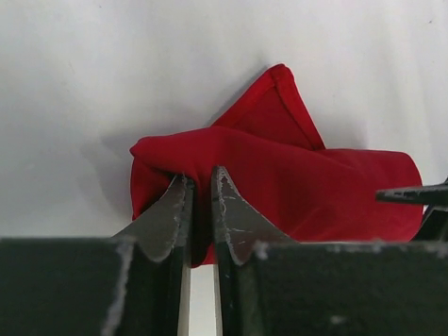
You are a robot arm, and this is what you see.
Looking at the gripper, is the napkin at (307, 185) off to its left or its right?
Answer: right
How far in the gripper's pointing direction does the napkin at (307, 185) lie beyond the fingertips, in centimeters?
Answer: 1.5
